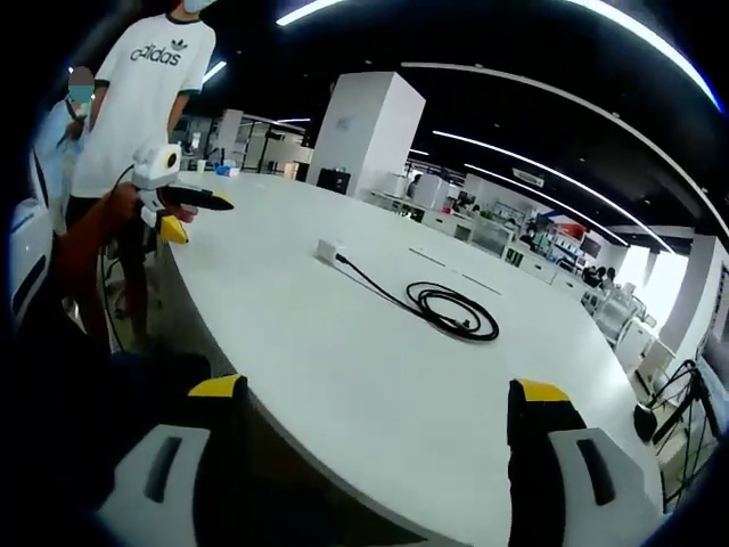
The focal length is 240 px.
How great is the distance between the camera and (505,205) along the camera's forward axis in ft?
17.00

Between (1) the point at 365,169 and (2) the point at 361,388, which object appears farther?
(1) the point at 365,169

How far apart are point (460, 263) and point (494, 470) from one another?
66.6 cm

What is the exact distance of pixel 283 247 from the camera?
1.473ft

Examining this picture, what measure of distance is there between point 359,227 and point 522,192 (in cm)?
620.7

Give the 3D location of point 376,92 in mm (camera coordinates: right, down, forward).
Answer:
(-17, -2571, 2627)

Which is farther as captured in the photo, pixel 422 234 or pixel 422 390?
pixel 422 234

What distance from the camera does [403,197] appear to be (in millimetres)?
2941

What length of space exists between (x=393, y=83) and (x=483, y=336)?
3551 millimetres

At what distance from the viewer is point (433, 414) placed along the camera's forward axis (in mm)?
193

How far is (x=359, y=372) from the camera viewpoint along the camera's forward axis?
222mm

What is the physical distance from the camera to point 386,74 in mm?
2481

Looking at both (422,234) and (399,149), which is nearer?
(422,234)

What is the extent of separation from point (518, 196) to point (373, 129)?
13.692ft

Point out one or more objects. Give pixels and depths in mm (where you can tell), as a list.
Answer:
- white T-shirt [142, 98]
- adapter [329, 251]: 449 mm
- coiled cable [455, 310]

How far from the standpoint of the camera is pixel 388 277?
46.6 centimetres

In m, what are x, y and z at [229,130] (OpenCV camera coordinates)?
(-4.398, -4.388, 5.157)

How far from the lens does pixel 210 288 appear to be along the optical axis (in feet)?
0.84
